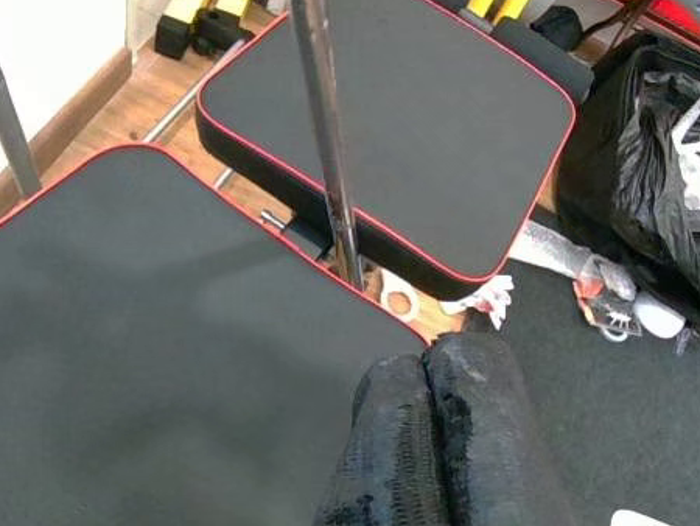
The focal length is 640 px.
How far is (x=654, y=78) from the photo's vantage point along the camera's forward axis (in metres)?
1.08

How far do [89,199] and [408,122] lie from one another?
0.857 feet

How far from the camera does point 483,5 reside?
1132 mm

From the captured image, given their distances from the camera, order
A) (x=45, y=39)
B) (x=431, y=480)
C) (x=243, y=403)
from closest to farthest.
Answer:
(x=431, y=480) → (x=243, y=403) → (x=45, y=39)

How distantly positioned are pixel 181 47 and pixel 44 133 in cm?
27.4

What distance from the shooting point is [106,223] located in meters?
0.40

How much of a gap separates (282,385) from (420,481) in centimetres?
31.7

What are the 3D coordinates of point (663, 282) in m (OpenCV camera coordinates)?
(0.524, 0.032, 1.026)

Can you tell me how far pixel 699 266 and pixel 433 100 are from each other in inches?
25.09

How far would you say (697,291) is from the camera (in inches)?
39.83

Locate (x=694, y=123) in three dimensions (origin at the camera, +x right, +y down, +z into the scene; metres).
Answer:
(0.627, -0.254, 1.110)

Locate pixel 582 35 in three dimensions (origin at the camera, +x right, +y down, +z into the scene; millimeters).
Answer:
(518, -510, 1377)

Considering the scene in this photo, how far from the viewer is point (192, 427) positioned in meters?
0.35

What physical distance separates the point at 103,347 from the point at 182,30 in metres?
0.83

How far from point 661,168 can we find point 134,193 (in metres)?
0.83

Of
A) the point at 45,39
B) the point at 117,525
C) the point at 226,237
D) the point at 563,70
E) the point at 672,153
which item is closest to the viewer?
the point at 117,525

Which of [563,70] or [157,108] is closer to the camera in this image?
[563,70]

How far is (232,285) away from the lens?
1.329 ft

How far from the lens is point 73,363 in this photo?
0.35m

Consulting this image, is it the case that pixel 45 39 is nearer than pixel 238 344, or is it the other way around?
pixel 238 344

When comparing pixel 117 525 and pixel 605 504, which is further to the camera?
pixel 605 504

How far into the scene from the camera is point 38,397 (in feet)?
1.10

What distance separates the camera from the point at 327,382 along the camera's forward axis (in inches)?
15.23
